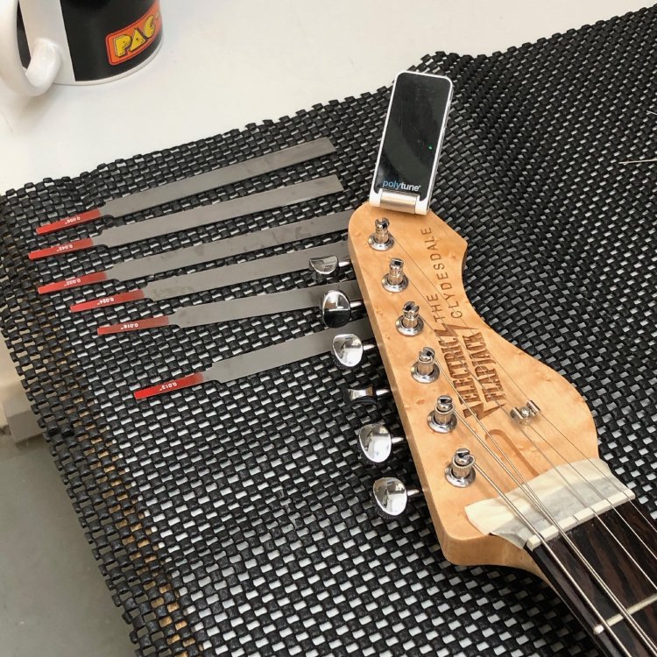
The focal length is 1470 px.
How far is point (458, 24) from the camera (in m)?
0.825
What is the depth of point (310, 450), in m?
0.610
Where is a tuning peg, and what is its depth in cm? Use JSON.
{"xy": [377, 442], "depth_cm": 59.1}
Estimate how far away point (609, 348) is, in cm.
63.4
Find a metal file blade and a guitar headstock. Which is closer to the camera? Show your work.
Metal file blade: pixel (200, 215), depth ≈ 68.9 cm
Guitar headstock: pixel (462, 377), depth ≈ 60.0 cm
Compare the depths: 60.0 < 68.9
Answer: guitar headstock
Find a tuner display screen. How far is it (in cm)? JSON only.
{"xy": [413, 134], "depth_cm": 65.6}
